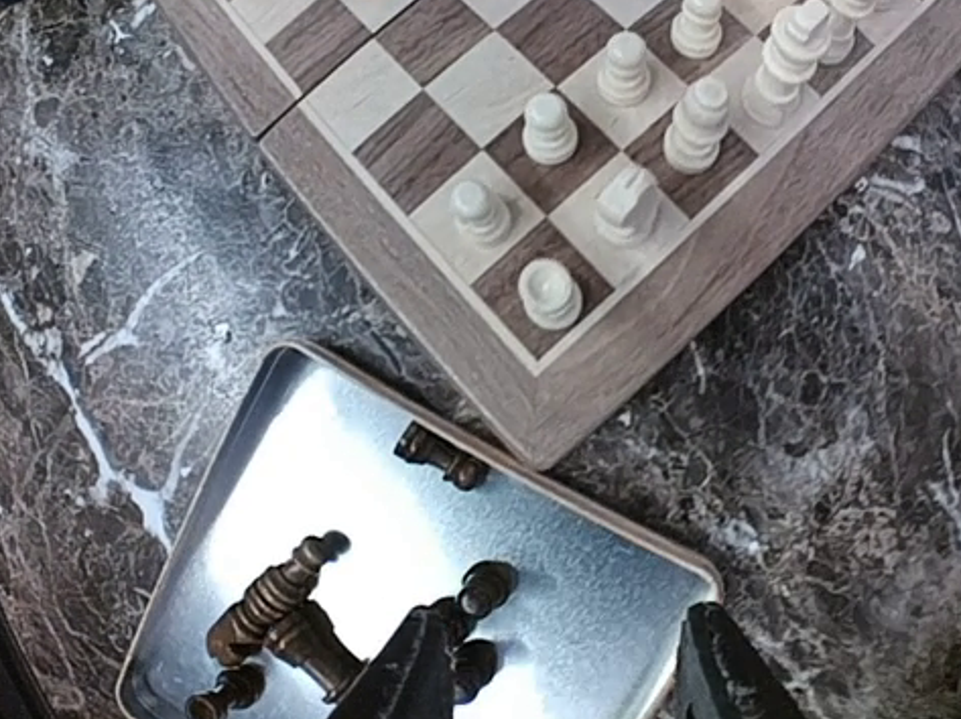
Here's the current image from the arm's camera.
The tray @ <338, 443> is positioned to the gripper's left.
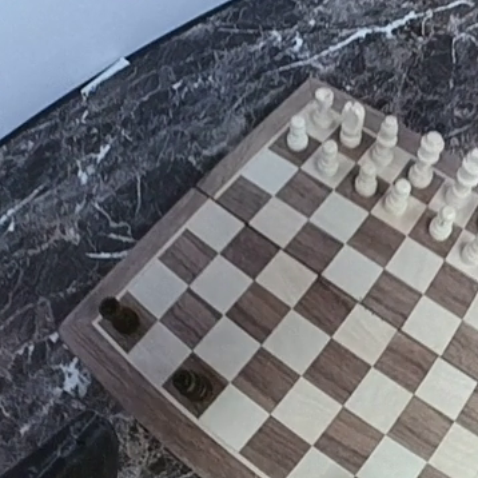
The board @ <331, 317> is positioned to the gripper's right.
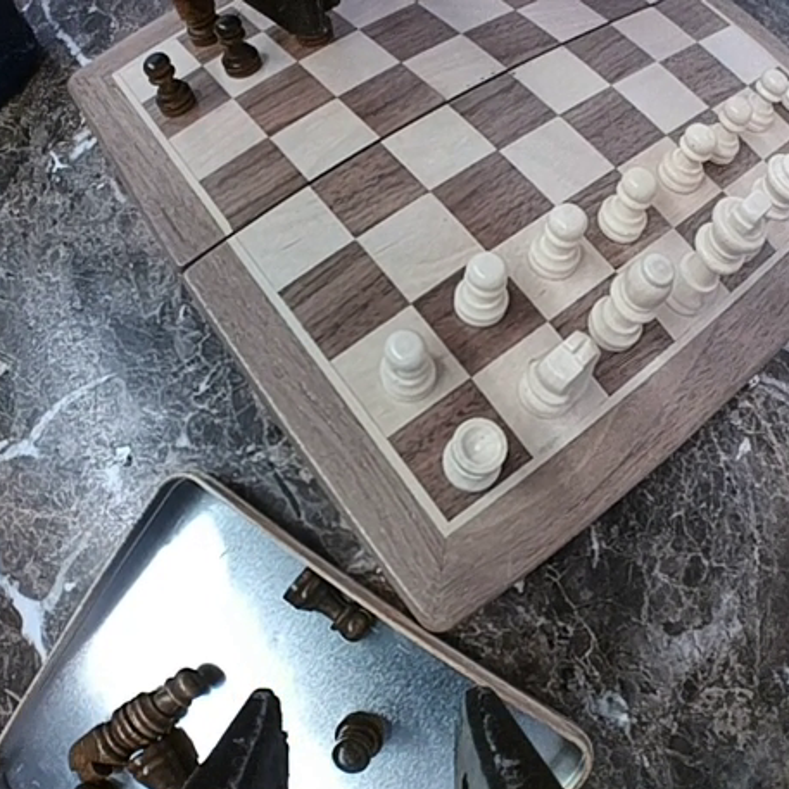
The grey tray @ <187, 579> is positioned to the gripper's left.
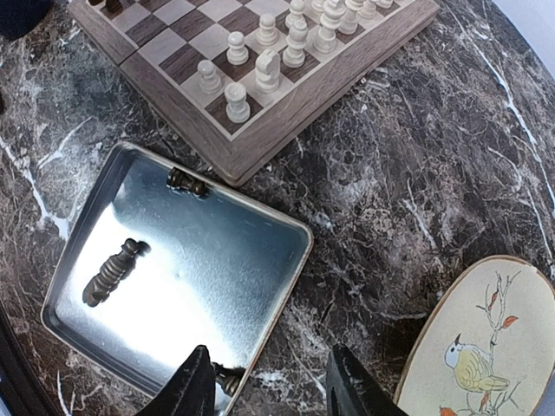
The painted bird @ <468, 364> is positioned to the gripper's right.
